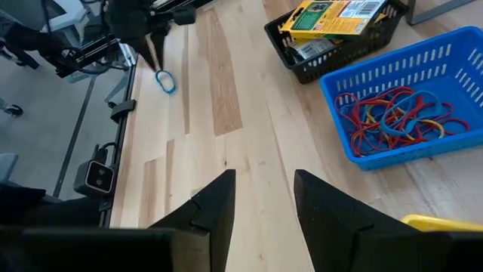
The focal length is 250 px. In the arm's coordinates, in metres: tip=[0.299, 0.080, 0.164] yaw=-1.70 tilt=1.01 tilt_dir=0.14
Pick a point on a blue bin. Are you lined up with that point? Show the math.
Blue bin: pixel (436, 66)
Spot straight below the gripper: (320, 248)
Gap right in the picture ~ 0.160 m
Gap up in the picture ~ 0.172 m
Picture right, in the arm's axes = (cos(yaw), sin(yaw)) = (cos(-1.70), sin(-1.70)) = (-0.129, -0.992)
Picture up, in the arm's axes = (-sin(yaw), cos(yaw)) = (0.992, -0.129)
Move = gap right * picture right + gap up * picture up = 0.160 * (-0.129, -0.992) + 0.172 * (0.992, -0.129) = (0.150, -0.181) m
Target = tip + move = (0.299, 0.080) + (0.150, -0.181) = (0.449, -0.101) m
Length of the move = sqrt(0.150**2 + (-0.181)**2) = 0.235 m
Lined up (within 0.02 m)? 0.235 >= 0.02, so no
